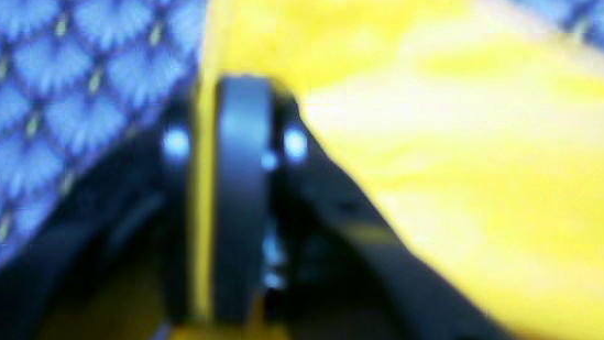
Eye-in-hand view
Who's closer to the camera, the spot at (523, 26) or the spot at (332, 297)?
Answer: The spot at (332, 297).
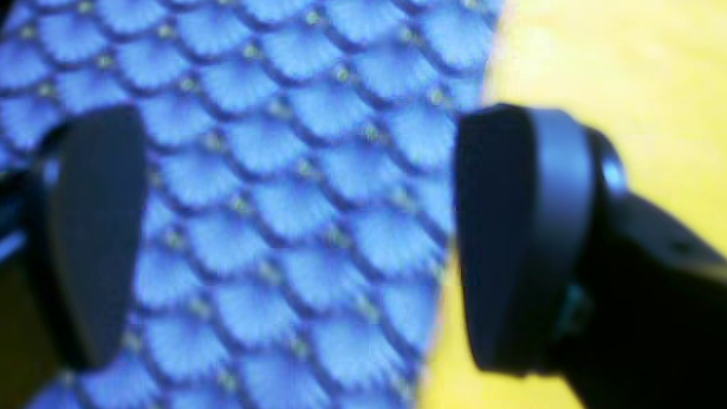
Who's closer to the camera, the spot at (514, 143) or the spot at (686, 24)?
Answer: The spot at (514, 143).
